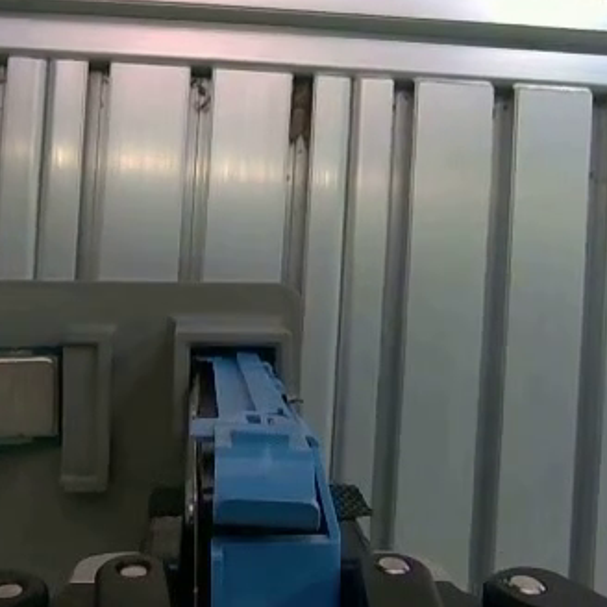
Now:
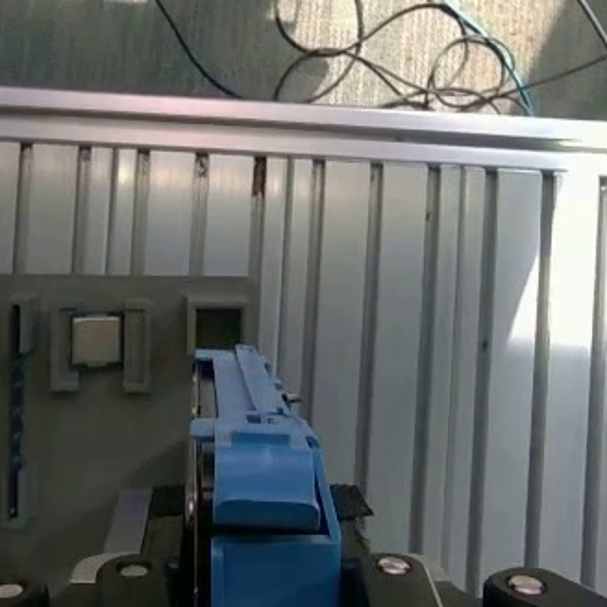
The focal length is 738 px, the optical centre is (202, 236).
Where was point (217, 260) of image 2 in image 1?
[228, 254]
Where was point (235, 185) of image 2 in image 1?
[260, 125]
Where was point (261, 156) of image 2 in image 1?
[305, 73]
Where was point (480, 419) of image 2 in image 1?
out of view
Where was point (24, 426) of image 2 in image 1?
out of view
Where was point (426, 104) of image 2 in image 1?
hidden
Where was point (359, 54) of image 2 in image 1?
hidden
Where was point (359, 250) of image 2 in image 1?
[476, 238]
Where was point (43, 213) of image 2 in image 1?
out of view
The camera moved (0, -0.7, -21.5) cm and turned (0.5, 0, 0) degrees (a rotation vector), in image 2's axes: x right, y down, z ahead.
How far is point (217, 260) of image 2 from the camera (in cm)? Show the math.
Match in image 1: (228, 254)
Lens distortion: small
With the camera's turn undone = (228, 254) rotated by (-0.5, 0, 0) degrees = (228, 260)
Disparity in x = 228 − 217 = 11 px
Pixels from centre = 228 − 202 = 26 px
Depth = (focal length × move right − pixels from centre × move ahead) ÷ disparity = (738 × 0 − 26 × (-21.5)) ÷ 11 = (0 − (-559)) ÷ 11 = 559 ÷ 11 = 50.8 cm
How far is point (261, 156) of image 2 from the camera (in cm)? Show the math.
Match in image 1: (305, 73)
Lens distortion: small
With the camera's turn undone = (305, 73) rotated by (-0.5, 0, 0) degrees = (305, 80)
Disparity in y = 80 − 156 = -76 px
Pixels from centre = 80 − 236 = -156 px
Depth = (focal length × move down − pixels from centre × move ahead) ÷ disparity = (738 × (-0.7) − (-156) × (-21.5)) ÷ (-76) = (-516.6 − 3354) ÷ (-76) = -3870.6 ÷ (-76) = 50.9 cm
